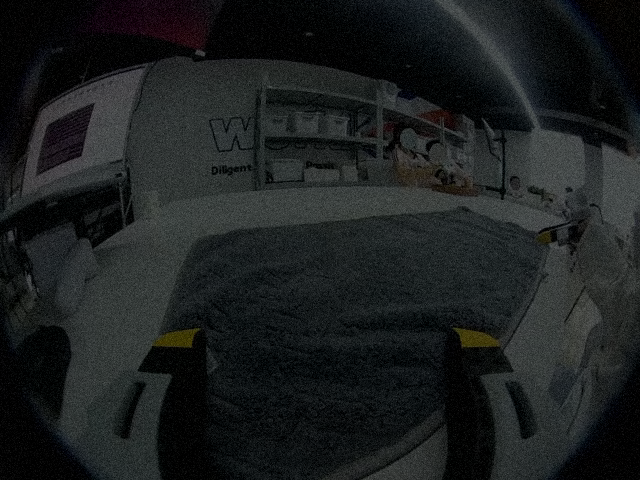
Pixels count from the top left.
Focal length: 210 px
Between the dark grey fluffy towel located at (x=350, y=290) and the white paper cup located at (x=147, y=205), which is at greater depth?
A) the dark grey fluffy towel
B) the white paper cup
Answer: B) the white paper cup
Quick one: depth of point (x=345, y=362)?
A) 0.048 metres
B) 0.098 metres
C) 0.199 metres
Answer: B) 0.098 metres
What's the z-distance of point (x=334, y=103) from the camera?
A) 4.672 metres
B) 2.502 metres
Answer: B) 2.502 metres
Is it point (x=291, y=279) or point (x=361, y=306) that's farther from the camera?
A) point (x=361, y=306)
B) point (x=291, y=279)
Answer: B) point (x=291, y=279)
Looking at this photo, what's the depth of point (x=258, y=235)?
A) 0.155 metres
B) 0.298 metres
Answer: B) 0.298 metres
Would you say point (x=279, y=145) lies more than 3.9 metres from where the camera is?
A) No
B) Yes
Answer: A) No
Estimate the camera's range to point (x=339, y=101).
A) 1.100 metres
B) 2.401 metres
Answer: B) 2.401 metres
